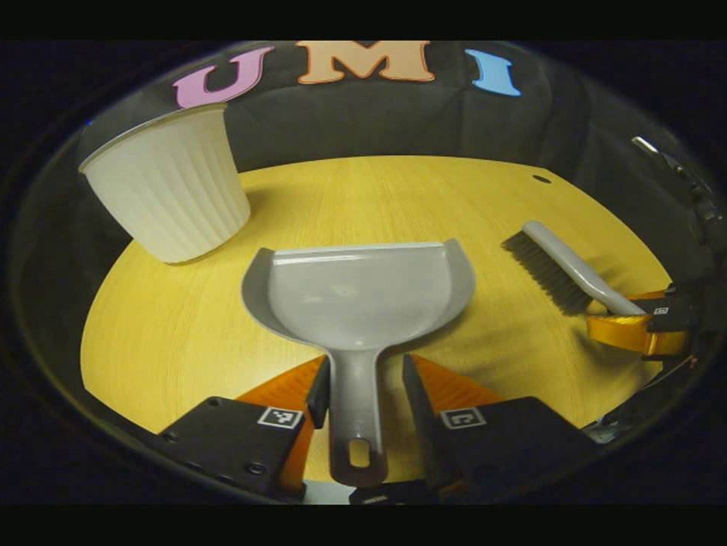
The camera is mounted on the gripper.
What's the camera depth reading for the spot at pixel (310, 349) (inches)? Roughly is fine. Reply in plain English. About 7 inches from the camera.
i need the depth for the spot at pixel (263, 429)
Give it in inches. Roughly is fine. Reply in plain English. Depth: 2 inches.
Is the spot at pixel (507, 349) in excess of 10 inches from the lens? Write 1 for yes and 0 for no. 0
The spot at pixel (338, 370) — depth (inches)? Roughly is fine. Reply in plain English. Roughly 5 inches from the viewpoint.
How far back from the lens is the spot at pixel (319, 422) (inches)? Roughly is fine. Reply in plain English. Estimated at 4 inches.
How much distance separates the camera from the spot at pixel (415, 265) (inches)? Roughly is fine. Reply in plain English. Roughly 8 inches.
